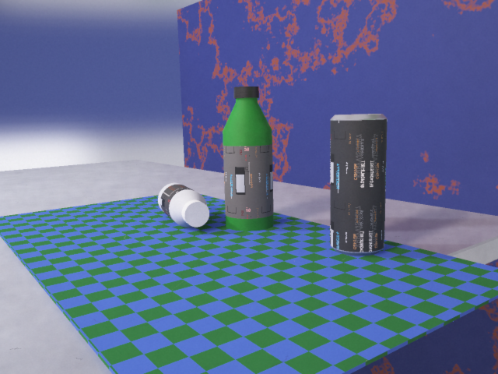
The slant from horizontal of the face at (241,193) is 90 degrees.
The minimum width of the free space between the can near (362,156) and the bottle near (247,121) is 3.9 inches.
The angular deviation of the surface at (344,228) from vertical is 0 degrees.
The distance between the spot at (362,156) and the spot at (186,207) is 8.4 inches.
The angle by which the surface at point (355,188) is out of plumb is 0 degrees.
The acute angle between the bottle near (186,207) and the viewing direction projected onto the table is 23 degrees.
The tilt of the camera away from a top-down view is 81 degrees.
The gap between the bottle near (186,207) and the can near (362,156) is 5.9 inches.
